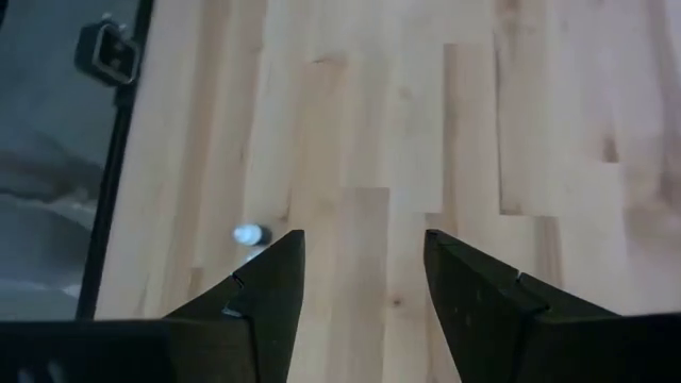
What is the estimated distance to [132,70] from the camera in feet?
1.18

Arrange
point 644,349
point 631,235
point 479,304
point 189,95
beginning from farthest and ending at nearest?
point 189,95
point 631,235
point 479,304
point 644,349

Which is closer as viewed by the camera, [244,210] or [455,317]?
[455,317]

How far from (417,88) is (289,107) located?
0.392 ft

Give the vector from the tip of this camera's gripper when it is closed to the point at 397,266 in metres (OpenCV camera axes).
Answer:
(0.037, 0.043, 0.172)

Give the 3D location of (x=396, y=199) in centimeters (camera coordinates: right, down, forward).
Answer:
(4.9, 0.7, 29.2)

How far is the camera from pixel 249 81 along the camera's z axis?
13.54 inches

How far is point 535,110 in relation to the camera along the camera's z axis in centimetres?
28.4

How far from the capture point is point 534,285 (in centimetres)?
7.1

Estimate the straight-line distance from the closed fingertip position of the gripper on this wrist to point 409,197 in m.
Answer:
0.19

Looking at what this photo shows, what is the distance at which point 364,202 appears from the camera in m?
0.30

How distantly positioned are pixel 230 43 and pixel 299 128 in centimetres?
12.7

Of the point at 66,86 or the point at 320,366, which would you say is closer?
the point at 320,366

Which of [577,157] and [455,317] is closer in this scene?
[455,317]

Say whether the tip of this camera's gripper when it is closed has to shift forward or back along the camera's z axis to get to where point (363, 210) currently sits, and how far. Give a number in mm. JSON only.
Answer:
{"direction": "forward", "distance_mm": 187}

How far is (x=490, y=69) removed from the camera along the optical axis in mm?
299

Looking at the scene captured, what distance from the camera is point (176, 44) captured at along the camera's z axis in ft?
1.22

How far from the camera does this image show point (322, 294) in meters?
0.29

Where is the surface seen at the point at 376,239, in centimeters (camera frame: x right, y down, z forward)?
(3.1, 4.1, 28.9)

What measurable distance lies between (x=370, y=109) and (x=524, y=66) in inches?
5.32

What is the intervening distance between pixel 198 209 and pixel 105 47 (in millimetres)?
182

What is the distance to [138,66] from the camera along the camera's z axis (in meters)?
0.37

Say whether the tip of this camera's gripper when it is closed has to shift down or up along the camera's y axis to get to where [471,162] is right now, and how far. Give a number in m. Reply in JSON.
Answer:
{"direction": "up", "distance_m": 0.043}

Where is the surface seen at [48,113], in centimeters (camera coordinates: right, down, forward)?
(-31.4, -8.4, 36.9)

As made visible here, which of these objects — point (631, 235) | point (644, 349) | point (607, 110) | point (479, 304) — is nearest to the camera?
point (644, 349)

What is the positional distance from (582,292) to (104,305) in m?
0.41

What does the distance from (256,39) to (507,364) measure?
0.36 meters
